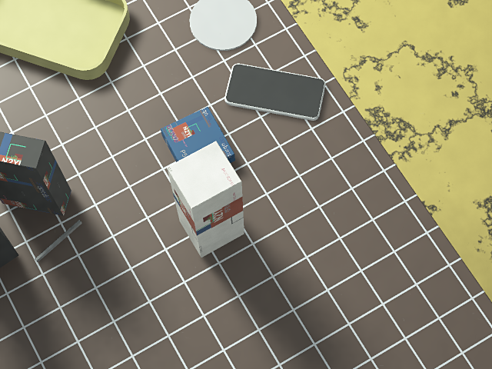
Tell me the distance between the surface at (72, 272) and the coaster near (223, 23). (in centimeters) Just the number.
Answer: 45
depth from camera for the box near (195, 135)
(in centimeters) Just the number.
Answer: 136
Depth of the surface at (473, 17) minus depth of the coaster near (223, 23)? (in centimeters) Just the number.
Answer: 102
Distance of the surface at (200, 31) from the lens? (in centimeters) Just the number.
Answer: 145
For this image, is the surface at (72, 272) less than 74cm away from the camera? (yes/no)
Answer: No
Tell me if the surface at (281, 83) is beyond 59cm from the camera. (yes/no)
Answer: Yes
Depth estimate for the surface at (158, 66), please. (in centimeters) Just the number.
Answer: 143
How much distance separates the camera from the surface at (44, 61)? (in centimeters) Just the number.
Answer: 141
